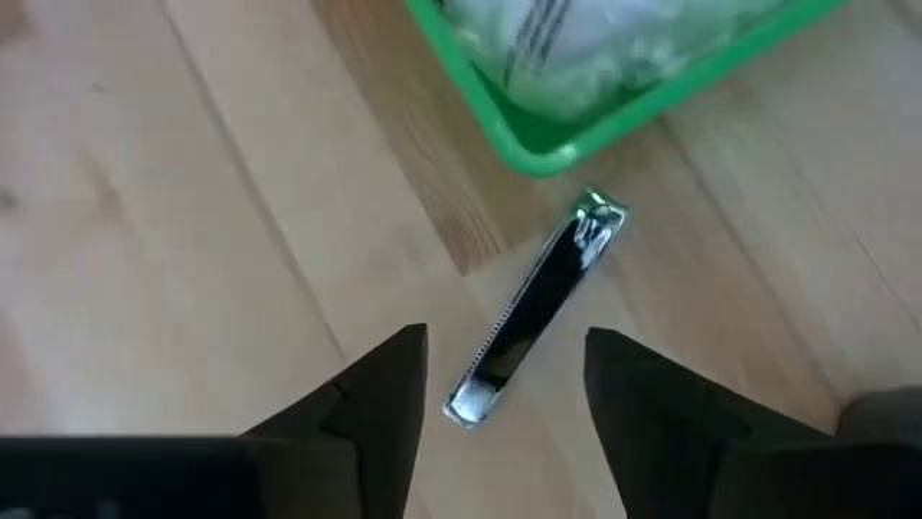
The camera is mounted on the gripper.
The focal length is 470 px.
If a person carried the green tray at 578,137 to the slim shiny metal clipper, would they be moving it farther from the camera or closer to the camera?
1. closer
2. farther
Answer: 2
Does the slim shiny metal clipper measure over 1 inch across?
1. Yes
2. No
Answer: 2
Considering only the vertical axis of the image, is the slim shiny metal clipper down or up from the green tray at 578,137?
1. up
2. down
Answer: 2
